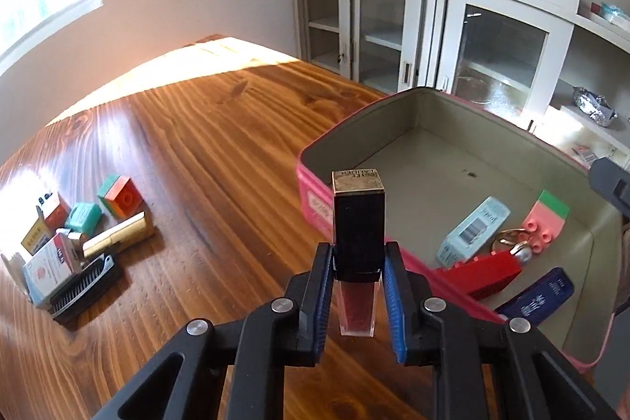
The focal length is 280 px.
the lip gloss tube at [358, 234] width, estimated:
20 mm
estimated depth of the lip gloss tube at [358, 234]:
107 mm
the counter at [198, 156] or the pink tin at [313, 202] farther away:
The counter
